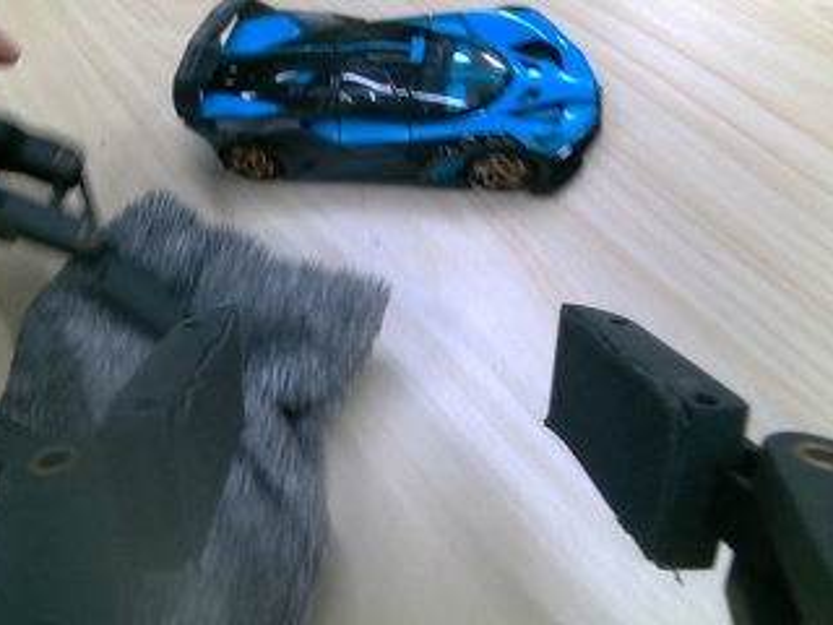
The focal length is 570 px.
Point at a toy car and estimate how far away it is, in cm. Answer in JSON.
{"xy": [446, 97], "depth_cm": 19.2}
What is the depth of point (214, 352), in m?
0.084
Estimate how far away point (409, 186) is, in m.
0.209
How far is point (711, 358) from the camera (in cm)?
16.4
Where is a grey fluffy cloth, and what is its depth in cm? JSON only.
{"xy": [311, 308], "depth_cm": 16.9}
